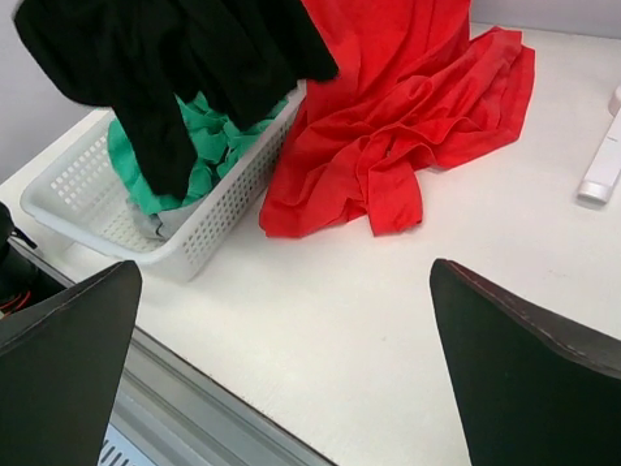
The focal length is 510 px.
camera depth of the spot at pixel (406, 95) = 64.4 cm
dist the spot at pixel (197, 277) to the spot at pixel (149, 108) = 27.7 cm
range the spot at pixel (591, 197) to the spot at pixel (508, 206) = 8.4 cm
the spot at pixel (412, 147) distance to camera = 62.2 cm
